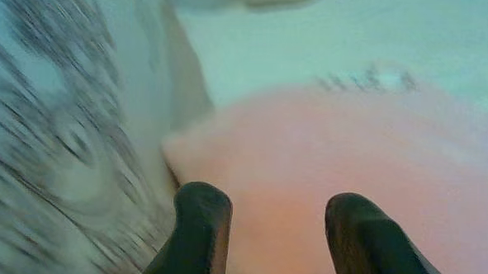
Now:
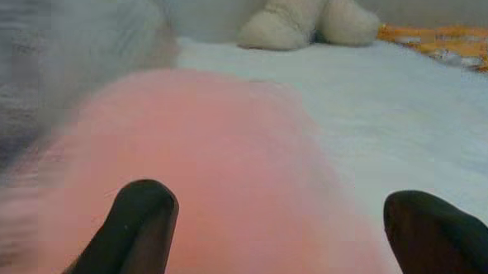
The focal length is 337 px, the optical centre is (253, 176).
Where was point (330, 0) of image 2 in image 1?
out of view
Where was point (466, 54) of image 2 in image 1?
out of view
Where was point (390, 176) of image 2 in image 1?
out of view
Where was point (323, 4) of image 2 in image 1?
out of view
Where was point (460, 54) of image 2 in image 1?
out of view
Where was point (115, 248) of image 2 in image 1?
on the gripper
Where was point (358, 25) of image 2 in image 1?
out of view
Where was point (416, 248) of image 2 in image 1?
on the gripper
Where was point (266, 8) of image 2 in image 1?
out of view
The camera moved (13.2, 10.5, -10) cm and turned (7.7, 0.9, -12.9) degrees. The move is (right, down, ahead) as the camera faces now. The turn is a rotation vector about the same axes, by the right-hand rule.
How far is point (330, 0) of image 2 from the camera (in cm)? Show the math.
Match in image 1: out of view, so can't triangulate
Depth ≈ 111.8 cm
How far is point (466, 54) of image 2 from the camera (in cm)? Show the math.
Match in image 1: out of view, so can't triangulate
Depth ≈ 105.8 cm
